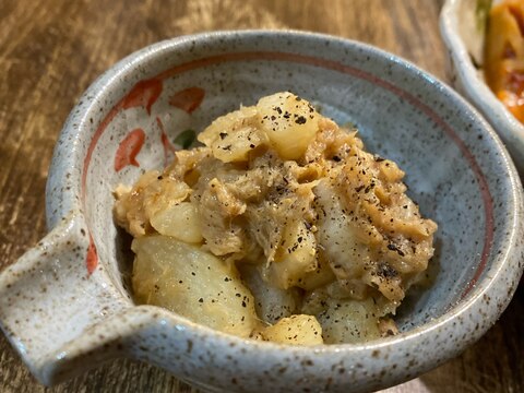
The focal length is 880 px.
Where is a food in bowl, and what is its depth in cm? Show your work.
Location: (276, 229)
Opposite edges: (115, 210), (431, 247)
Apparent span = √((431 − 115)² + (247 − 210)²) = 318 px
True span ≈ 7.5 cm
Distance = focal length × true span ÷ apparent span = 880 × 7.5 ÷ 318 = 20.8 cm
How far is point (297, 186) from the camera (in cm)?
20.5
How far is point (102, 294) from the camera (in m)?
0.179
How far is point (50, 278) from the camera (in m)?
0.177
